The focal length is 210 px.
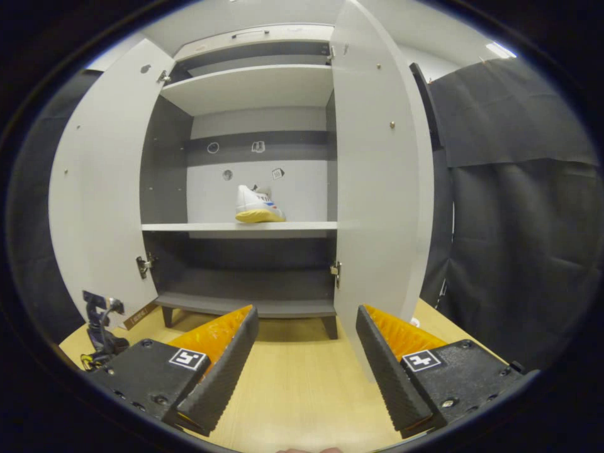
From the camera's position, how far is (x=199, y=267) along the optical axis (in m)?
0.620

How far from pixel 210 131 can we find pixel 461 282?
1.434 metres

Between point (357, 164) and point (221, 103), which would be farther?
point (221, 103)

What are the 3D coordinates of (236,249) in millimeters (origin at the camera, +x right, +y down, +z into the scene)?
(-218, 86, 648)

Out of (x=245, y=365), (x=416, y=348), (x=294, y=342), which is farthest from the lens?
(x=294, y=342)

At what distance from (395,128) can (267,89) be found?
1.745ft

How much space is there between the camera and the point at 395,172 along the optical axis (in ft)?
0.556

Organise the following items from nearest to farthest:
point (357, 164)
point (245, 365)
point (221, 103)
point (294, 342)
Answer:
point (357, 164), point (245, 365), point (294, 342), point (221, 103)

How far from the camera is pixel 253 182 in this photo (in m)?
0.648

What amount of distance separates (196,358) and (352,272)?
0.269 m

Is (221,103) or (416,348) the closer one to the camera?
(416,348)

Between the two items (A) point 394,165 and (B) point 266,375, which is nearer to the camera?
(A) point 394,165

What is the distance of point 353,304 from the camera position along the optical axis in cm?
28.0

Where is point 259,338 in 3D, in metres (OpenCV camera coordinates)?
(-0.111, 0.324, 0.437)

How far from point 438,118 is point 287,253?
121.7 cm

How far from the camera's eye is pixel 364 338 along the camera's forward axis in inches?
4.43

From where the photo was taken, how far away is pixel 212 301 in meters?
0.414

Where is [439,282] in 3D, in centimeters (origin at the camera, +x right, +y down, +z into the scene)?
(81.3, 37.4, 94.9)

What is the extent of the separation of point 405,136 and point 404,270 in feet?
0.435

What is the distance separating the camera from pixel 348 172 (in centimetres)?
31.3

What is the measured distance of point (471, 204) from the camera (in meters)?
0.736

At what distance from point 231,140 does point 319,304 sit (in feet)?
2.124

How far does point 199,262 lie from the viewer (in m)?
0.649
